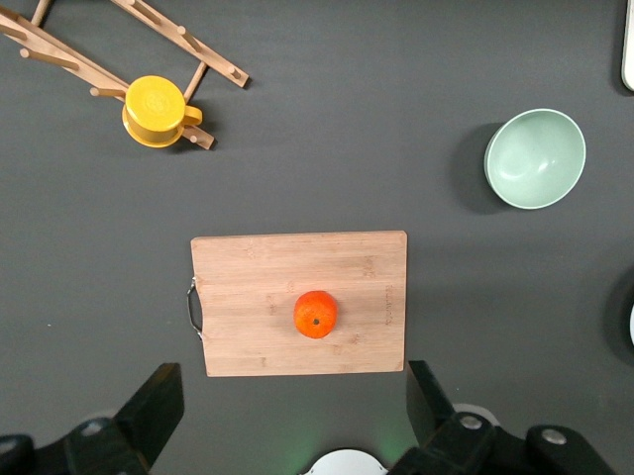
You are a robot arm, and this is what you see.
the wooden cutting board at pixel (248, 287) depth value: 61 cm
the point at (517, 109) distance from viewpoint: 56 cm
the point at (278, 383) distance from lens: 66 cm
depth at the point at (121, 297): 62 cm
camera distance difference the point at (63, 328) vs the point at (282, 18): 11 cm
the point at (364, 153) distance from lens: 57 cm
